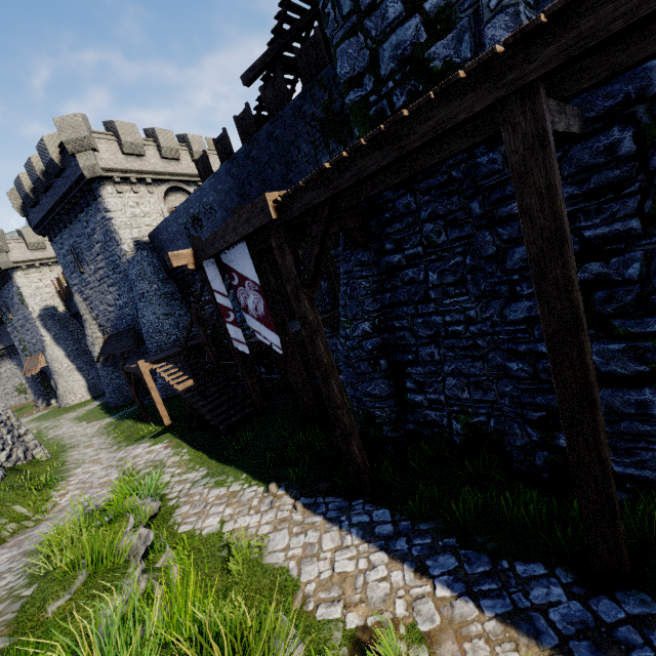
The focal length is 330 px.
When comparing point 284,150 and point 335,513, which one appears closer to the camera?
point 335,513

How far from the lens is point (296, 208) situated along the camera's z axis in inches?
209

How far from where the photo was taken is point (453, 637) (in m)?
3.86

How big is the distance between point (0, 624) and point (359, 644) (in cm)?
435

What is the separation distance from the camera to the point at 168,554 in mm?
6281

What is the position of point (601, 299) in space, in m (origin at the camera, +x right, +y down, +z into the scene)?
(3.85, -0.40, 4.62)

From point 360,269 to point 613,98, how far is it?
4647 mm

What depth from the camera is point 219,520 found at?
23.4ft

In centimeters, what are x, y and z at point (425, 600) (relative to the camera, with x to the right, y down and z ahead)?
(129, 360, 434)

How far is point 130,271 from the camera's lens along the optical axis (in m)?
20.0

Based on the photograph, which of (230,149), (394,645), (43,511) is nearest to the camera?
(394,645)

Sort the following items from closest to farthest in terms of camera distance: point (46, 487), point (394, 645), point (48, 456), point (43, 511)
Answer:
point (394, 645), point (43, 511), point (46, 487), point (48, 456)

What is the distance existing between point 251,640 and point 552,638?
3271mm

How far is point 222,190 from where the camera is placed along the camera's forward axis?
14406 millimetres

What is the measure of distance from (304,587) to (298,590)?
0.10 meters

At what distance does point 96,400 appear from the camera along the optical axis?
30.7 m

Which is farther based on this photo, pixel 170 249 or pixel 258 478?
pixel 170 249

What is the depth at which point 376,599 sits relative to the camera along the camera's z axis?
454cm

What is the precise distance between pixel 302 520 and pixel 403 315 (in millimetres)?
4588

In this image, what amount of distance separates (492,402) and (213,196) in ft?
46.6

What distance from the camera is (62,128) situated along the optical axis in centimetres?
1766

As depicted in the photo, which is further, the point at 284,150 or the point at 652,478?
the point at 284,150

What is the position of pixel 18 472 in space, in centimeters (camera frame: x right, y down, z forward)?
(-1190, 554, 1262)
